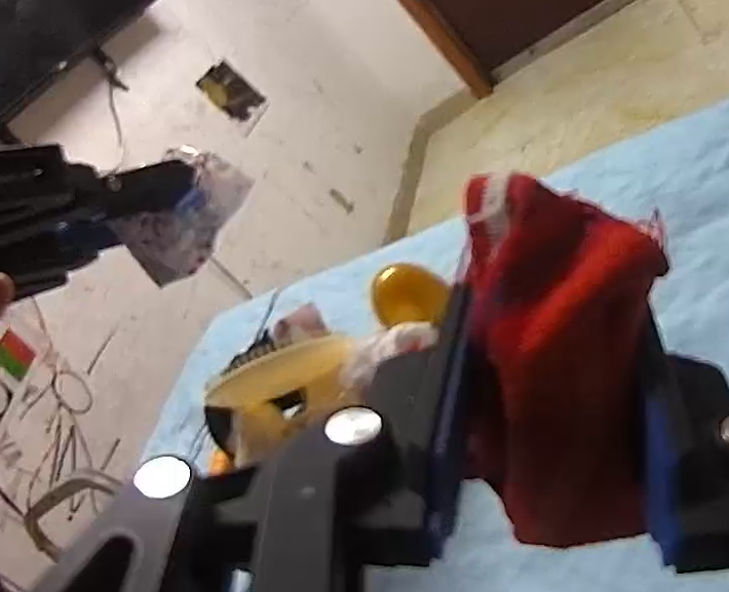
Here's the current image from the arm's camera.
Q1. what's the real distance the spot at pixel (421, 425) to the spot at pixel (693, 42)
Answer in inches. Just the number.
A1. 78.6

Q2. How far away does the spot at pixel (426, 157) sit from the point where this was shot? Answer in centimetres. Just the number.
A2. 254.9

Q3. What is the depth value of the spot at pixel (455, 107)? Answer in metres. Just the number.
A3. 2.610

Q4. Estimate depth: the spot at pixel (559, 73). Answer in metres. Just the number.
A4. 2.180

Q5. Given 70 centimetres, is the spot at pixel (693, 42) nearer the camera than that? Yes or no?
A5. No

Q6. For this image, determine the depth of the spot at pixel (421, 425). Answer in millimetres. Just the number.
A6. 92

